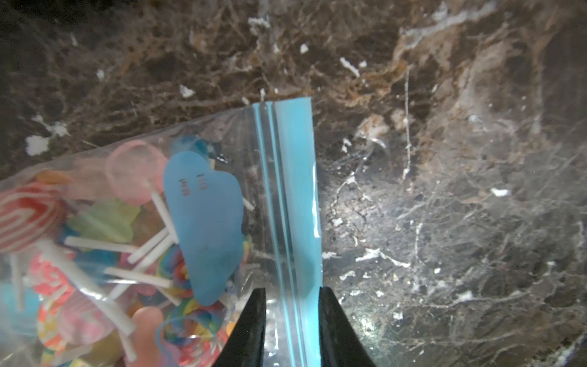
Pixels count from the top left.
Between the point at 530,240 and the point at 145,77, the nearer to the camera turns out to be the point at 145,77.
The blue zip strip at pixel 292,190 has a depth from the camera of 9.8 centimetres.
Looking at the point at 518,322 and the point at 204,129, what sits nearer the lens is the point at 204,129.
In camera coordinates, the point at 341,149 has a depth of 9.5 centimetres.
The range from the camera to the point at 304,88 is 8.8 centimetres.
The photo places the point at 474,133 at a depth of 9.7 centimetres.
distance from the point at 518,322 to the blue zip strip at pixel 292,190 is roughly 16.3 centimetres
